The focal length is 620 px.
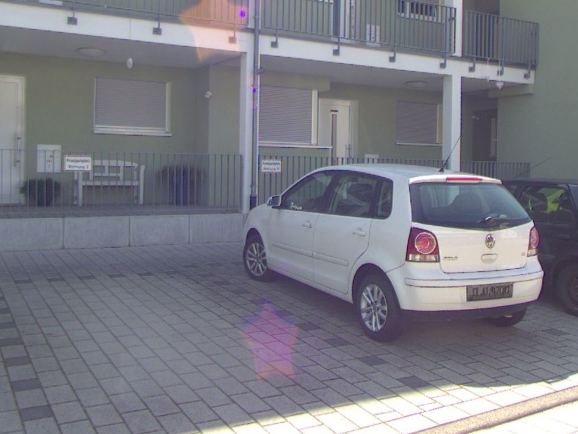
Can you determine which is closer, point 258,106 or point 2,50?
point 2,50

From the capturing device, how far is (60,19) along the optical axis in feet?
29.1

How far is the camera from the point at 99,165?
1158 centimetres

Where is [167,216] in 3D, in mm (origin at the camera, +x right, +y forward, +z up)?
(-1964, 9968, 22)

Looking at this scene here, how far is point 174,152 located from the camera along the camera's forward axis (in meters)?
12.3

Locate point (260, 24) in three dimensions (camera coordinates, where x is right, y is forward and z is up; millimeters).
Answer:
(-584, 12244, 3725)

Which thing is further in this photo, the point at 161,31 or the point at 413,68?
the point at 413,68

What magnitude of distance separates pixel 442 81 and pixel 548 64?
8.49 ft

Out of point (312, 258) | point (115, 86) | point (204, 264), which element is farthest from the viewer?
point (115, 86)

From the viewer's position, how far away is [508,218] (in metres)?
5.51

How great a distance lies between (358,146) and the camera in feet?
47.9

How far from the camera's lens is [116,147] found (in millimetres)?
11793

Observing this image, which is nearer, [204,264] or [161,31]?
[204,264]

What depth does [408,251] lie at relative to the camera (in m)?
5.20

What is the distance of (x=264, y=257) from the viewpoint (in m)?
7.37

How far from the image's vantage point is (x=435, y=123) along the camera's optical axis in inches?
626

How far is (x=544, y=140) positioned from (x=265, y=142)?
20.4 feet

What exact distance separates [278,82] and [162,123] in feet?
8.26

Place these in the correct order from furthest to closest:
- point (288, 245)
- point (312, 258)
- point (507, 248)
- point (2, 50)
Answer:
point (2, 50), point (288, 245), point (312, 258), point (507, 248)

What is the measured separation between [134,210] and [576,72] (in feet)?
31.1

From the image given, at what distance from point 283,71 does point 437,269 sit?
8.22 meters

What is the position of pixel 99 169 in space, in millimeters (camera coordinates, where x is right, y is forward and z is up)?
(-3586, 11552, 858)

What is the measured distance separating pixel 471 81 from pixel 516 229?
32.6 ft
